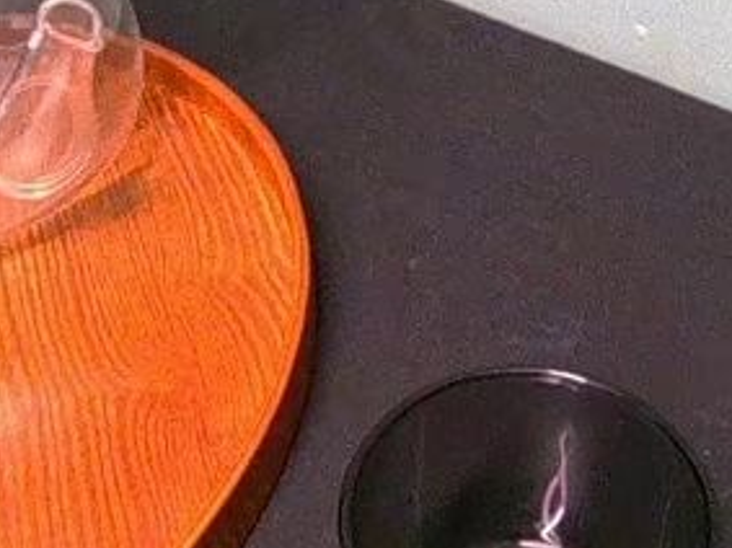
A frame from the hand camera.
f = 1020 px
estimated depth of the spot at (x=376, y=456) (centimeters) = 20
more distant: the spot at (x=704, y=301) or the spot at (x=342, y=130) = spot at (x=342, y=130)
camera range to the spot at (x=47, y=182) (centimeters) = 29
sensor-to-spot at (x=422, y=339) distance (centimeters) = 28
